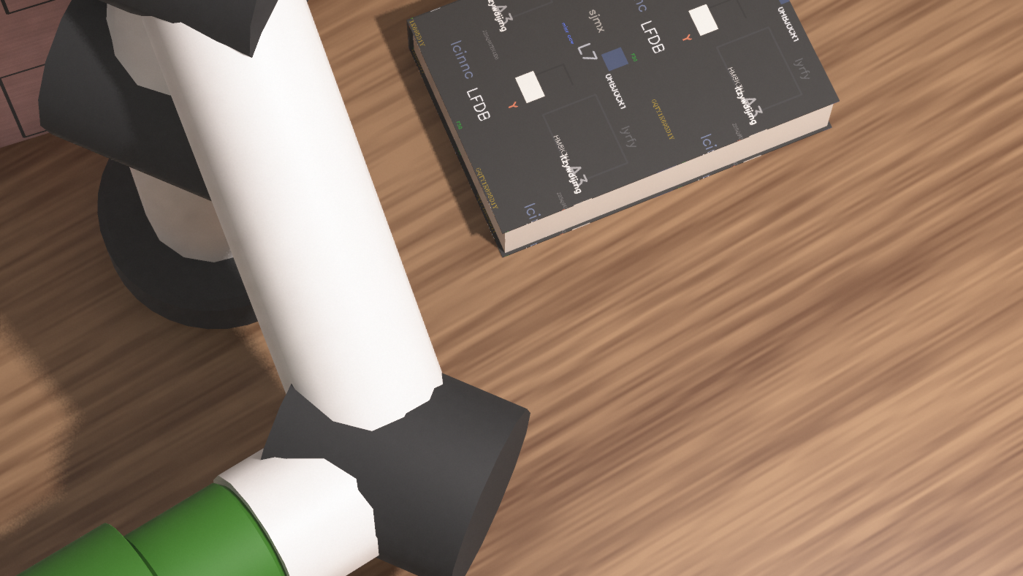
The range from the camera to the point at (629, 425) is 1.3 meters.
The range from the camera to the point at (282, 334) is 1.1 meters.
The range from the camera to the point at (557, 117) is 1.3 meters.
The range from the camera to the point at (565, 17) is 1.3 meters.
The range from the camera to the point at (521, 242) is 1.3 meters.
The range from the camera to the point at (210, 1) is 1.1 meters.
